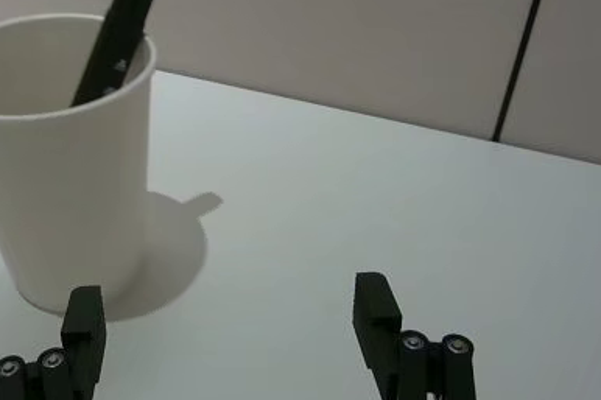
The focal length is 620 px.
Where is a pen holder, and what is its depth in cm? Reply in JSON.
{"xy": [55, 154], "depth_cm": 23.6}
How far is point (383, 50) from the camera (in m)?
0.40
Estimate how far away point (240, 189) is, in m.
0.37
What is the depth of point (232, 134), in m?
0.41
